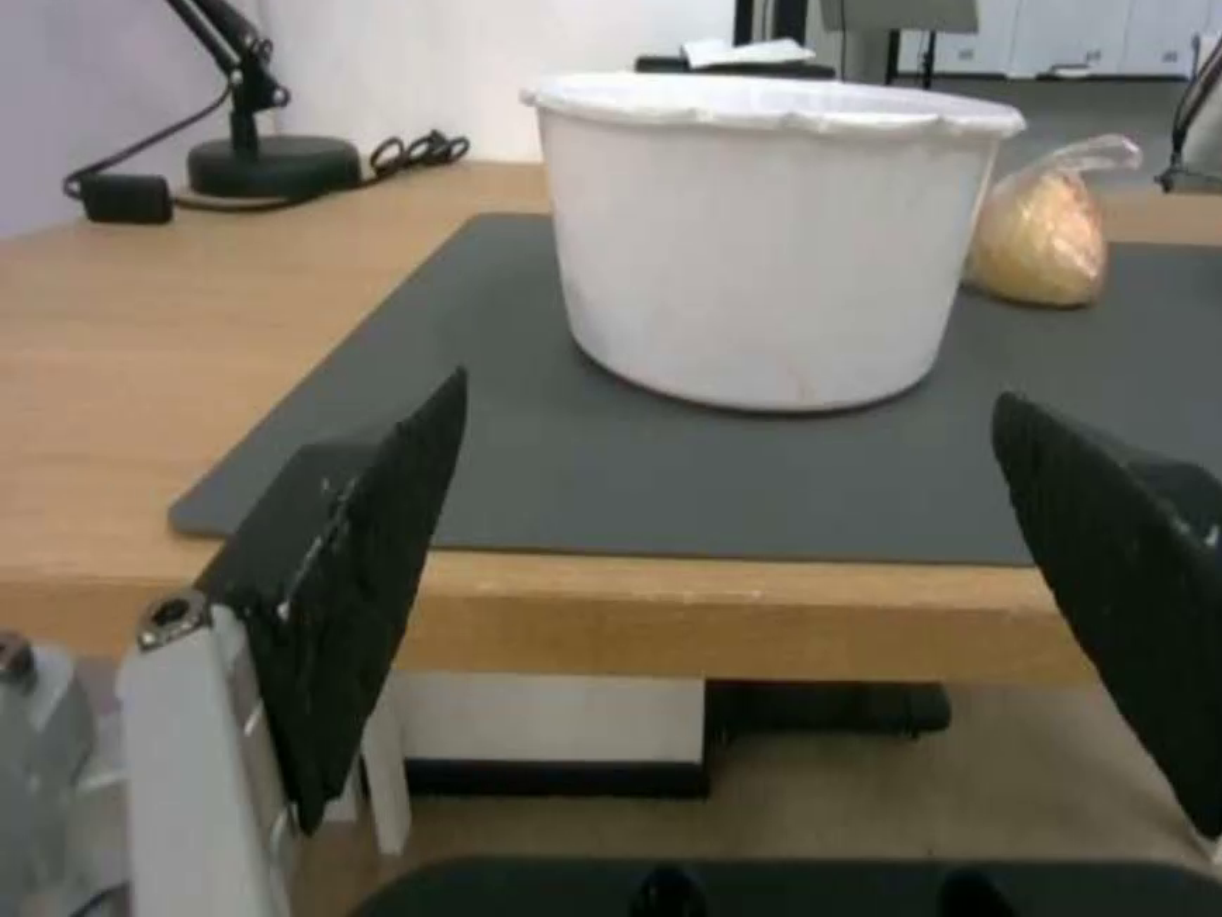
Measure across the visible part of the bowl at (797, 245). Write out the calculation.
Real size ~ 18.3 cm
Endpoints: (554, 233), (967, 255)
Size in the image = sqrt((967 - 554)**2 + (255 - 233)**2) = 414 px
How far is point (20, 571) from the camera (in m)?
0.22
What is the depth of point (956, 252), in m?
0.30
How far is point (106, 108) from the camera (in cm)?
75.8
